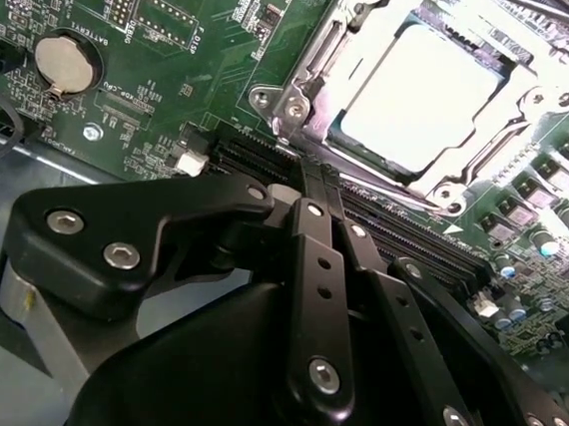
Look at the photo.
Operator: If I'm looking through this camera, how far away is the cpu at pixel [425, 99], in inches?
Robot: 5.3 in.
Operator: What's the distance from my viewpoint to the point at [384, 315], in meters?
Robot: 0.086 m.
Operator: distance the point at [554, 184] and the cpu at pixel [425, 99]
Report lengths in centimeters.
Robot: 6.5 cm.
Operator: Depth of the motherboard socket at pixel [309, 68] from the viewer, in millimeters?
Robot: 133 mm.
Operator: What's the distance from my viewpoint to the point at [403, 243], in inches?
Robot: 7.1 in.
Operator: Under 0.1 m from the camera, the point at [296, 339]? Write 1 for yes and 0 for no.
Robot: 1
